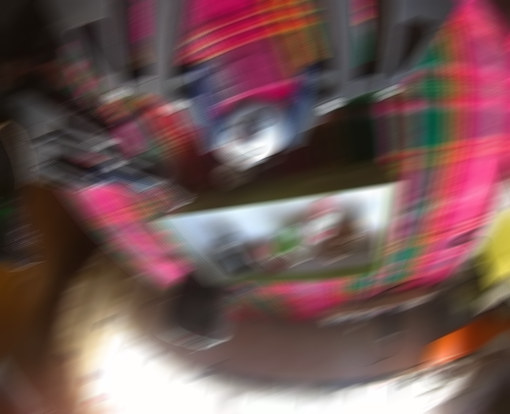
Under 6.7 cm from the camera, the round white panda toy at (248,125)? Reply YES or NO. NO.
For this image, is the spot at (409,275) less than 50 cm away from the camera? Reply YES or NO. YES.
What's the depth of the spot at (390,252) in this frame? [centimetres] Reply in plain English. The camera is 23.4 cm from the spot at (390,252).
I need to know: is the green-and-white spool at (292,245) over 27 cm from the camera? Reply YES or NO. NO.
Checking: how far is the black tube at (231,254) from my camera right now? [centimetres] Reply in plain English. 25.2 cm, roughly.
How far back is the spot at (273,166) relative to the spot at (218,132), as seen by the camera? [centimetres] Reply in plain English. by 6.4 cm
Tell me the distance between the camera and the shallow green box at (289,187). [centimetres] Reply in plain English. About 16.2 cm.
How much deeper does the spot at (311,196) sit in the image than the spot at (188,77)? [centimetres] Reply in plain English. Something like 8.4 cm.
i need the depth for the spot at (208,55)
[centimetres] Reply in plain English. It's roughly 11.6 cm from the lens.
